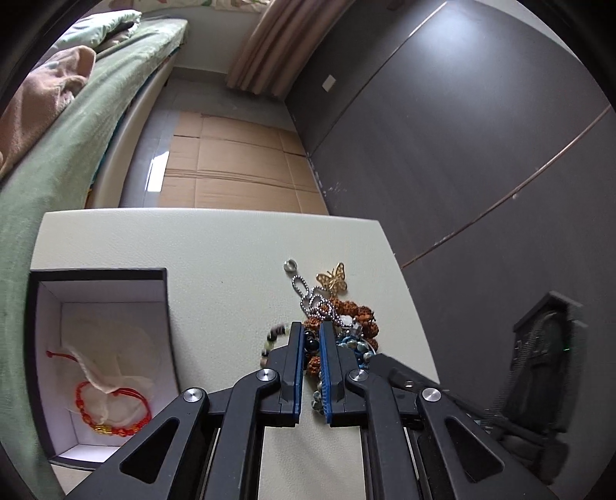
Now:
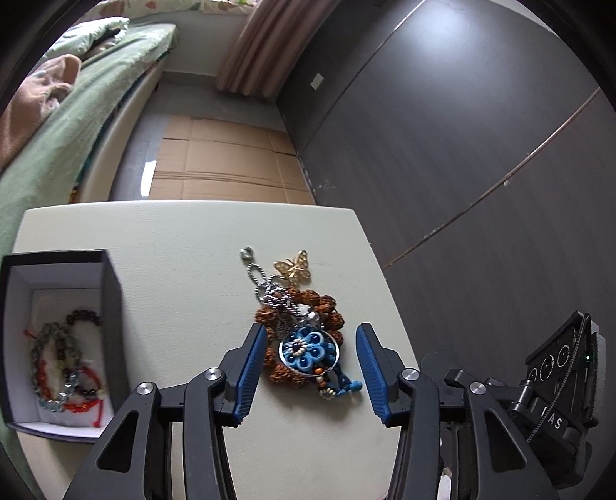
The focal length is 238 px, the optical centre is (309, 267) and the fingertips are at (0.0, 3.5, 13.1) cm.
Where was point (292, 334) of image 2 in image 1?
[336, 344]
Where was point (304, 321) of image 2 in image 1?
[348, 331]
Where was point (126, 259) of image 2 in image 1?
[169, 271]
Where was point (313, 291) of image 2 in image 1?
[352, 302]
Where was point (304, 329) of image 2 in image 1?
[348, 338]
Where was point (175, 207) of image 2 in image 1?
[214, 217]
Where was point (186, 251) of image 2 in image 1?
[230, 263]
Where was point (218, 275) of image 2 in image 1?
[263, 286]
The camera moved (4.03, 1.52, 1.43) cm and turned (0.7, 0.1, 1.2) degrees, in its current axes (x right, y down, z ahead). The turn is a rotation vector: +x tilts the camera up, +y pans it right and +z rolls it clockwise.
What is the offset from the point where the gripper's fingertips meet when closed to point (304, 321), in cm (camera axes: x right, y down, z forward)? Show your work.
Match in image 1: (348, 331)
Lens distortion: small
With the camera's turn undone = (348, 331) rotated by (-0.7, -0.1, -1.2) degrees = (349, 333)
Parallax in x = 349 - 304 = 45 px
Pixels from centre = 349 - 309 = 40 px
Depth = (focal length × move right - pixels from centre × move ahead) / parallax = (238 × 4.03 - 40 × 1.43) / 45 = (959.14 - 57.2) / 45 = 901.94 / 45 = 20.0 cm
Right of the camera = (x - centre x) × depth / focal length = (304 - 309) × 20.0 / 238 = -0.4 cm
Down from the camera = (y - centre y) × depth / focal length = (321 - 267) × 20.0 / 238 = 4.5 cm
From the fingertips = (right, down, depth) - fingertips = (-0.4, 4.5, 20.0) - (0.0, 3.5, 13.1) = (-0.4, 1.0, 6.9) cm
Between the fingers? no
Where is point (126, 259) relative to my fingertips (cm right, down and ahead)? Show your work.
Match in image 1: (169, 271)
Lens distortion: too large to triangulate
Estimated depth ≈ 16.0 cm
Right of the camera ≈ -15.9 cm
Down from the camera ≈ -0.7 cm
From the fingertips = (right, down, depth) - fingertips = (-15.9, -0.7, 16.0) - (0.0, 3.5, 13.1) = (-15.9, -4.2, 2.9) cm
Between the fingers? no
